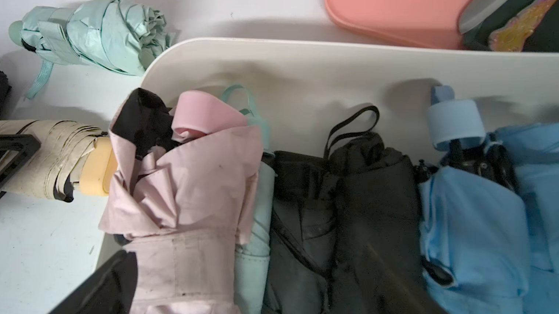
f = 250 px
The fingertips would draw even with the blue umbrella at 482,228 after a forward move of 4.3 centimeters.
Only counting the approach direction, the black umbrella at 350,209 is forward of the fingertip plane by 6.3 centimeters.
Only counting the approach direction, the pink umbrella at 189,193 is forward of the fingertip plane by 3.9 centimeters.
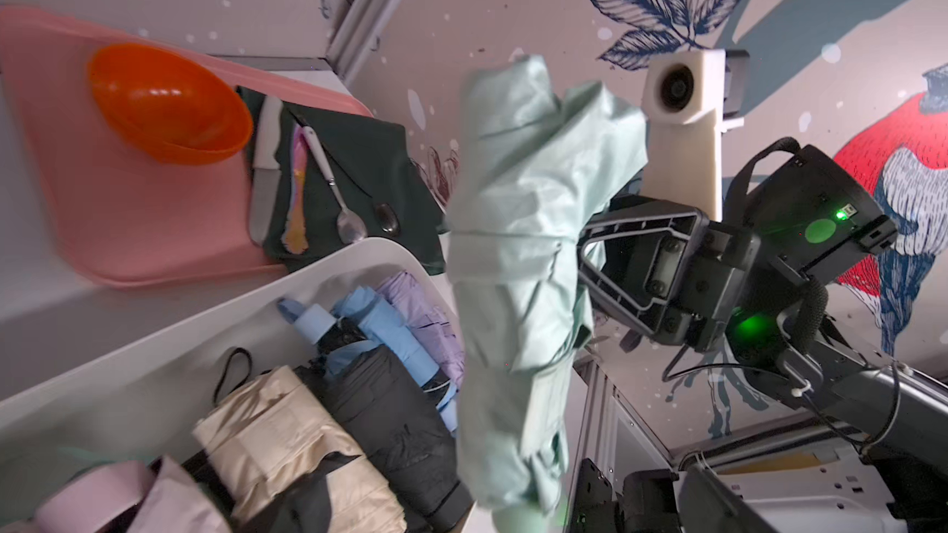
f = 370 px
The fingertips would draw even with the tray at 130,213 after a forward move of 24.2 centimeters.
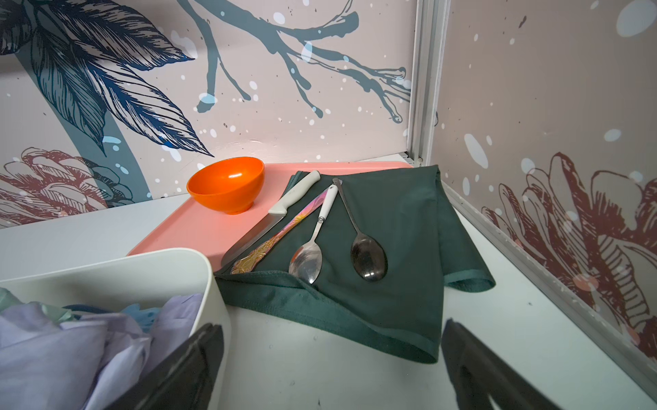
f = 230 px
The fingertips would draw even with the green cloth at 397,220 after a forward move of 18.3 centimeters.
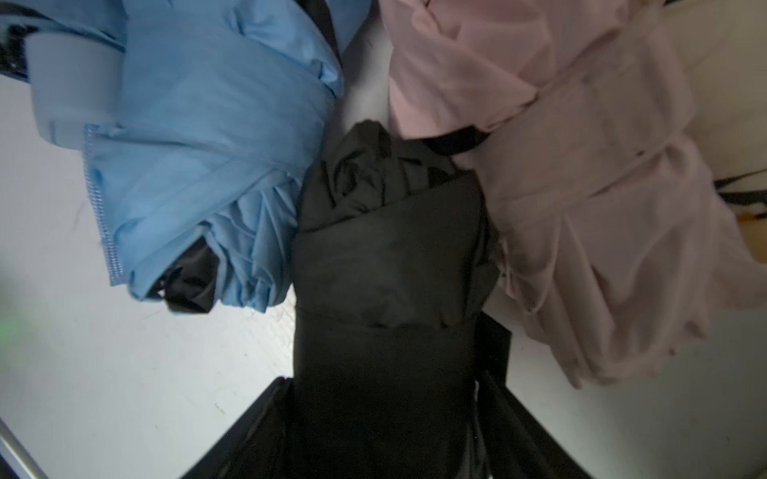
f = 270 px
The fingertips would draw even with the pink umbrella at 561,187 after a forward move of 1.3 centimeters.
